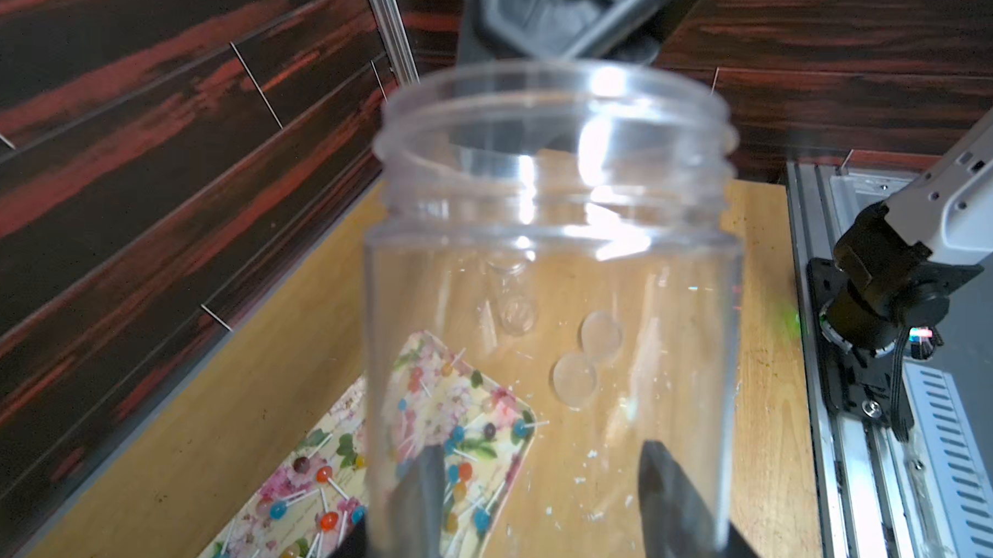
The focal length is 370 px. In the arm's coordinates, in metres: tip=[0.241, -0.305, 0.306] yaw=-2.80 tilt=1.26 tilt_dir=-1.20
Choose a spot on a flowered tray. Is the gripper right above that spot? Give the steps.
Flowered tray: pixel (454, 408)
Spot straight below the gripper: (535, 463)
Gap right in the picture ≈ -0.009 m
Gap up in the picture ≈ -0.006 m (measured parallel to the ground, though from here the point appears above the landing spot)
Picture right, in the arm's axes = (cos(yaw), sin(yaw)) = (cos(-2.80), sin(-2.80)) = (-0.942, -0.335)
Picture up, in the arm's axes = (-sin(yaw), cos(yaw)) = (0.335, -0.942)
Move = gap right × picture right + gap up × picture up = -0.009 × (-0.942, -0.335) + (-0.006) × (0.335, -0.942) = (0.006, 0.009) m
New position = tip + move = (0.241, -0.305) + (0.006, 0.009) = (0.247, -0.296) m
Distance to move = √(0.006² + 0.009²) = 0.011 m
Lined up (within 0.02 m)? 0.011 < 0.02, so yes
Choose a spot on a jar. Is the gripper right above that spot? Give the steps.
Jar: pixel (505, 422)
Spot straight below the gripper: (535, 463)
Gap right in the picture ≈ -0.001 m
Gap up in the picture ≈ -0.008 m (measured parallel to the ground, though from here the point appears above the landing spot)
Picture right, in the arm's axes = (cos(yaw), sin(yaw)) = (cos(-2.80), sin(-2.80)) = (-0.942, -0.335)
Picture up, in the arm's axes = (-sin(yaw), cos(yaw)) = (0.335, -0.942)
Move = gap right × picture right + gap up × picture up = -0.001 × (-0.942, -0.335) + (-0.008) × (0.335, -0.942) = (-0.002, 0.008) m
New position = tip + move = (0.241, -0.305) + (-0.002, 0.008) = (0.239, -0.297) m
Distance to move = √((-0.002)² + 0.008²) = 0.008 m
Lined up (within 0.02 m)? 0.008 < 0.02, so yes
